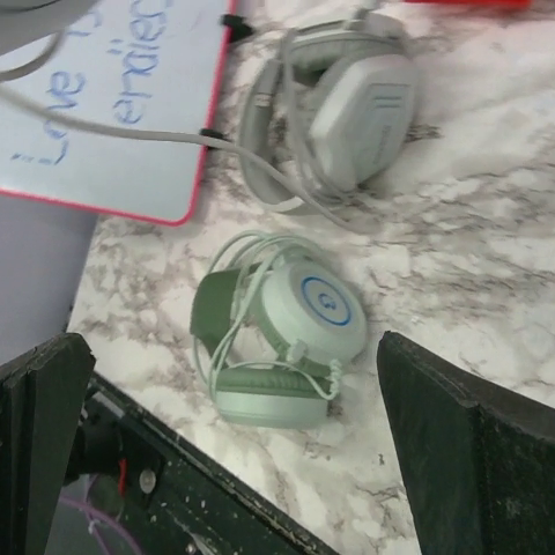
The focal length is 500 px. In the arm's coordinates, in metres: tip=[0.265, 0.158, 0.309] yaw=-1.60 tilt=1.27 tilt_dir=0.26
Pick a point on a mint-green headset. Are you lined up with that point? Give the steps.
Mint-green headset: at (276, 291)
Spot straight below the gripper: (523, 392)
Error right in the image ≈ -0.143 m
Error up in the image ≈ 0.083 m
Image right, in the arm's axes = (cos(yaw), sin(yaw)) = (cos(-1.60), sin(-1.60)) = (-0.029, -1.000)
Image up, in the arm's axes = (-sin(yaw), cos(yaw)) = (1.000, -0.029)
Move = error right × image right + error up × image up = -0.143 × (-0.029, -1.000) + 0.083 × (1.000, -0.029) = (0.087, 0.141) m
Target = tip + move = (0.265, 0.158) + (0.087, 0.141) = (0.352, 0.299) m
Distance to move = √(0.087² + 0.141²) = 0.166 m
Lined up (within 0.02 m)? 0.166 ≥ 0.02, so no
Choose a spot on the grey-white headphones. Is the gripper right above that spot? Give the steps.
Grey-white headphones: at (345, 57)
Spot straight below the gripper: (523, 392)
Error right in the image ≈ -0.067 m
Error up in the image ≈ 0.267 m
Image right, in the arm's axes = (cos(yaw), sin(yaw)) = (cos(-1.60), sin(-1.60)) = (-0.029, -1.000)
Image up, in the arm's axes = (-sin(yaw), cos(yaw)) = (1.000, -0.029)
Move = error right × image right + error up × image up = -0.067 × (-0.029, -1.000) + 0.267 × (1.000, -0.029) = (0.269, 0.059) m
Target = tip + move = (0.265, 0.158) + (0.269, 0.059) = (0.534, 0.217) m
Distance to move = √(0.269² + 0.059²) = 0.275 m
Lined up (within 0.02 m)? 0.275 ≥ 0.02, so no
